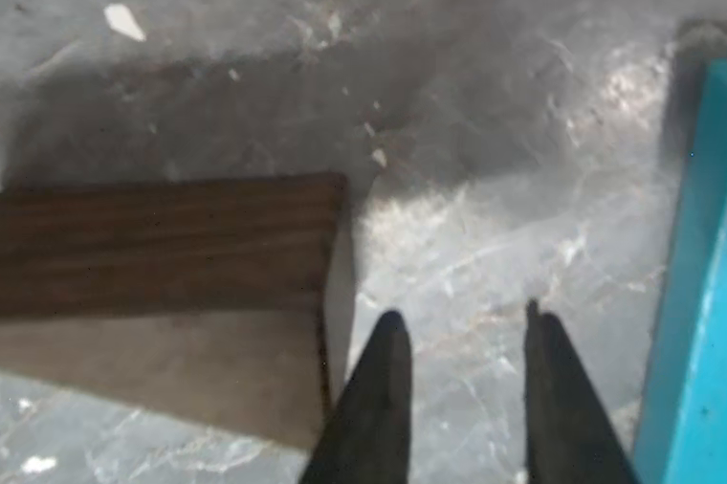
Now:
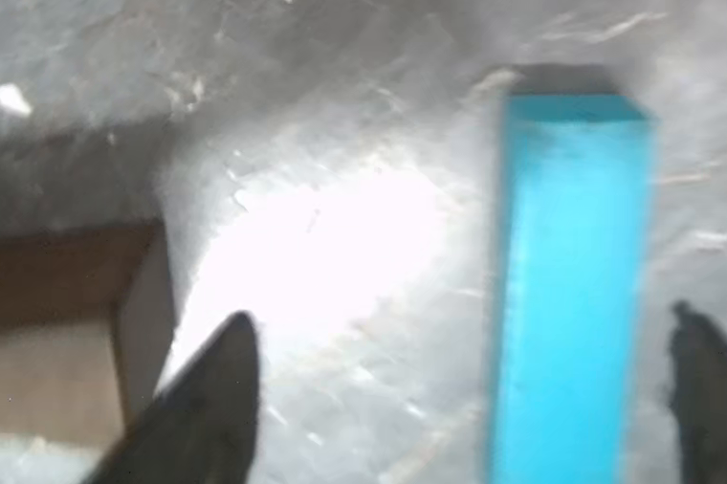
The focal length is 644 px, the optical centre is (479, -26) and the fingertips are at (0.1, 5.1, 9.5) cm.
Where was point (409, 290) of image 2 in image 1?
[565, 278]
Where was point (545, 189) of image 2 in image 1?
out of view
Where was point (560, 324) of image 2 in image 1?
out of view
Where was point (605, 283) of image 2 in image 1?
out of view
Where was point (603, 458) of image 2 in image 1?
out of view
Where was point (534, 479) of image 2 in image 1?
out of view
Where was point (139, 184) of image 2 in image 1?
[262, 131]
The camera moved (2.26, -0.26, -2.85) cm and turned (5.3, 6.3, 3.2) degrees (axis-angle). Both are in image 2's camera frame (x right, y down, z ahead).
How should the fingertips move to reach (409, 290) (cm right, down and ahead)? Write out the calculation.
Same point in image 1: (565, 278)
Lens distortion: small
Corrected for the turn = (565, 278) rotated by (-5.3, -6.3, -3.2) degrees = (515, 347)
Disparity in x = 515 - 409 = 106 px
Pixels from centre = 515 - 479 = 36 px
Depth = (focal length × move right - pixels from centre × move ahead) / disparity = (644 × 2.26 - 36 × (-2.85)) / 106 = (1455.44 - (-102.6)) / 106 = 1558.04 / 106 = 14.7 cm
Right of the camera ≈ -1.6 cm
Down from the camera ≈ 6.7 cm
From the fingertips = (right, down, depth) - fingertips = (-1.6, 6.7, 14.7) - (0.1, 5.1, 9.5) = (-1.7, 1.6, 5.2) cm
If I closed now, would that point be between the fingertips? no
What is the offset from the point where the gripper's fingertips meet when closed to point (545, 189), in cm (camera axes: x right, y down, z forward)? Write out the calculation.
Same point in image 1: out of view, so can't triangulate
Depth ≈ 13.4 cm
Right of the camera ≈ 1.4 cm
Down from the camera ≈ 4.2 cm
From the fingertips = (right, down, depth) - fingertips = (1.4, 4.2, 13.4) - (0.1, 5.1, 9.5) = (1.3, -0.9, 3.9) cm
If I closed now, would that point be between the fingertips? no
